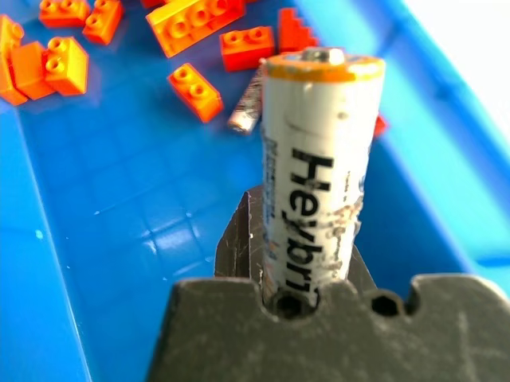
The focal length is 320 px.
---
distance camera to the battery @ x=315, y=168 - 0.059 m.
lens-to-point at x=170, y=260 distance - 0.170 m.
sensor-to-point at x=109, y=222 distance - 0.179 m.
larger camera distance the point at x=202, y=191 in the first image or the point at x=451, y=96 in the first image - The point at x=202, y=191 in the first image.
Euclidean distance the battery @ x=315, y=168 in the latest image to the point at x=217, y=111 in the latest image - 0.150 m.
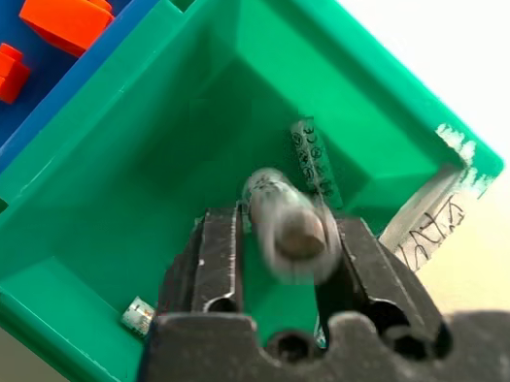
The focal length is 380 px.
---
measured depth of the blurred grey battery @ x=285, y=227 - 0.074 m.
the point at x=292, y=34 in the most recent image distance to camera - 0.127 m.
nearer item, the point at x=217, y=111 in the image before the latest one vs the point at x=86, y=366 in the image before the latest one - The point at x=86, y=366 in the image before the latest one.
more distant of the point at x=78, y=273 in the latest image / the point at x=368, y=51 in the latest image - The point at x=78, y=273 in the latest image.
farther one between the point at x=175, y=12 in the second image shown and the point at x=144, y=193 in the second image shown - The point at x=144, y=193 in the second image shown.
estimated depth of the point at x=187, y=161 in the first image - 0.187 m.
